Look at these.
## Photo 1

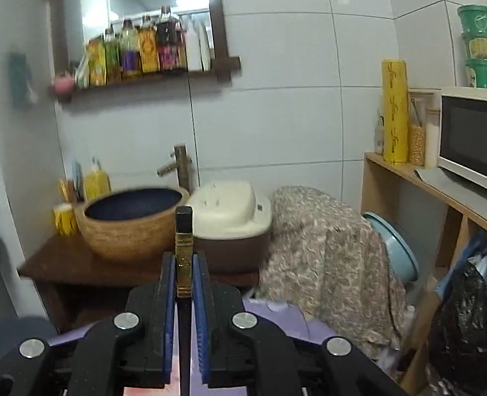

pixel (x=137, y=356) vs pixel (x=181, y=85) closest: Pixel (x=137, y=356)
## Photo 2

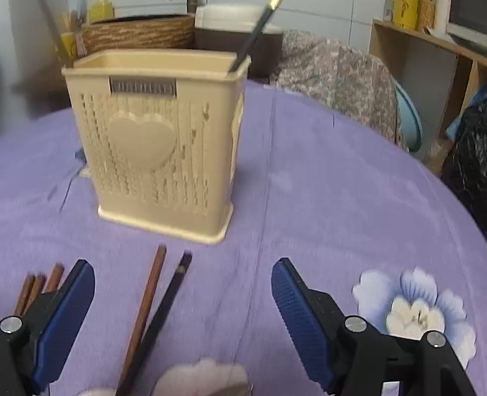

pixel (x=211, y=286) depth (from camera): 239 millimeters
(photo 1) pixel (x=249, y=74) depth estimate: 1077 millimeters
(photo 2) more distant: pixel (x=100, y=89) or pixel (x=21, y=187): Pixel (x=21, y=187)
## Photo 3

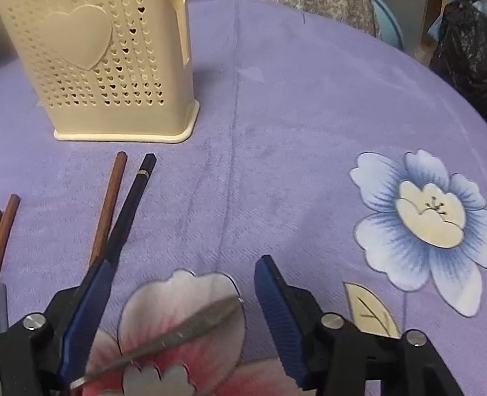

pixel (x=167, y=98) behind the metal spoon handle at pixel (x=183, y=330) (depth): 64 millimeters
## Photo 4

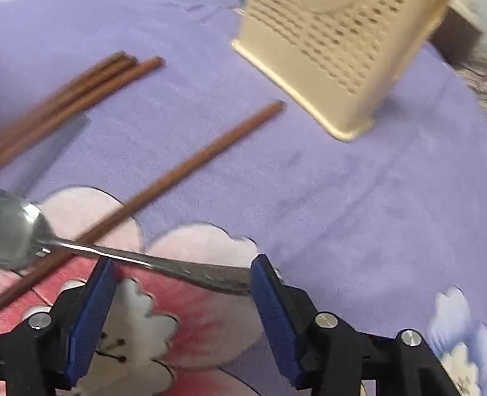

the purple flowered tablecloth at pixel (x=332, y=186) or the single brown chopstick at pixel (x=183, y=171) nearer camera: The single brown chopstick
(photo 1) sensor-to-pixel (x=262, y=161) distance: 1187 millimeters
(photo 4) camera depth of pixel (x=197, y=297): 126 millimeters
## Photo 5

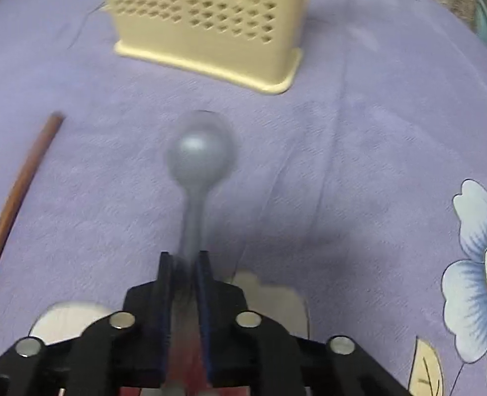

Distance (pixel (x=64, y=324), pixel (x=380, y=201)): 163 millimeters
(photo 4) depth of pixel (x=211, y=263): 136 millimeters
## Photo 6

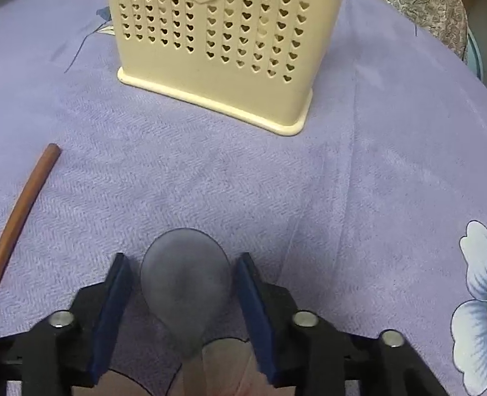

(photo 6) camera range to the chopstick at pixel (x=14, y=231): 115 millimeters
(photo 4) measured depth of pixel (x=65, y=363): 58 millimeters
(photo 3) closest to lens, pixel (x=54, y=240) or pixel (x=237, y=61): Pixel (x=54, y=240)
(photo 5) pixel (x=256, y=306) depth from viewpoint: 122 millimeters
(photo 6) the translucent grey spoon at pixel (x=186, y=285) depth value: 119 millimeters
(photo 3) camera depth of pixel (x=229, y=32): 384 millimeters
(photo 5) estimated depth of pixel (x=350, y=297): 127 millimeters
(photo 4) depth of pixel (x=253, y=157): 179 millimeters
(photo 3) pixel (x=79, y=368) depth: 64 millimeters
